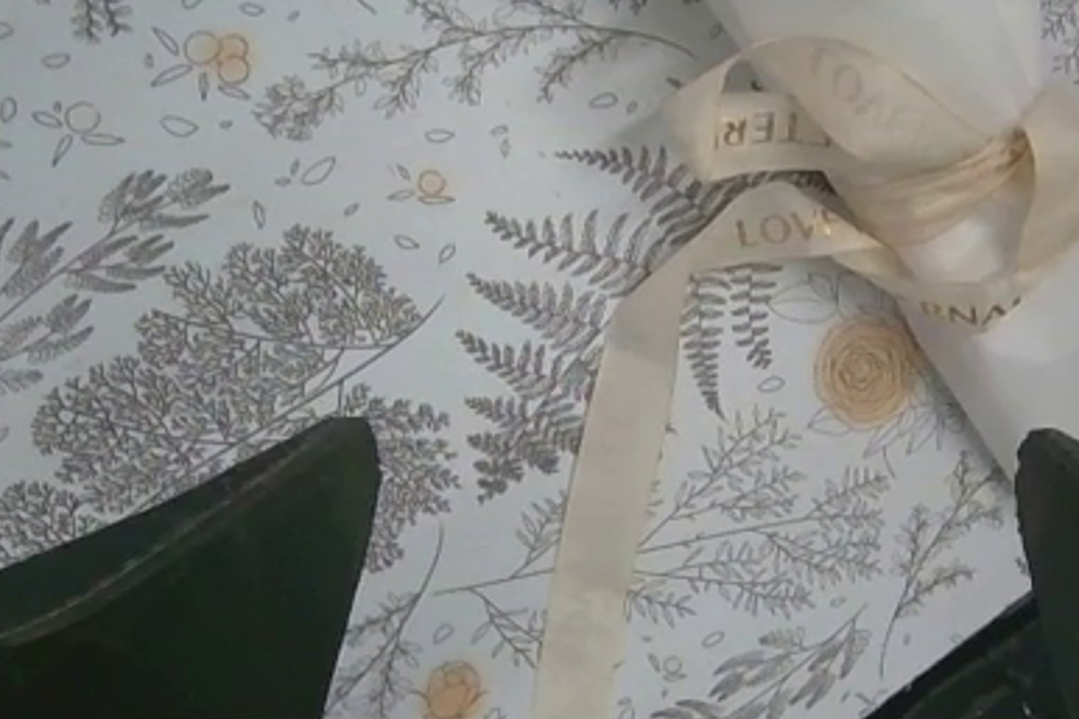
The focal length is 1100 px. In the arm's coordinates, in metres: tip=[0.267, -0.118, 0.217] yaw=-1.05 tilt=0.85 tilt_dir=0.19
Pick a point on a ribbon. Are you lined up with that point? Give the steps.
Ribbon: at (949, 180)
Where the gripper would land if lowered vertically: (476, 318)
Gap right in the picture ≈ 0.131 m
Gap up in the picture ≈ 0.041 m
Picture right, in the arm's axes = (cos(yaw), sin(yaw)) = (cos(-1.05), sin(-1.05)) = (0.498, -0.867)
Picture up, in the arm's axes = (-sin(yaw), cos(yaw)) = (0.867, 0.498)
Move = gap right × picture right + gap up × picture up = 0.131 × (0.498, -0.867) + 0.041 × (0.867, 0.498) = (0.101, -0.093) m
Goal = tip + move = (0.267, -0.118) + (0.101, -0.093) = (0.368, -0.211) m
Length of the move = √(0.101² + (-0.093)²) = 0.137 m
Lined up (within 0.02 m)? 0.137 ≥ 0.02, so no
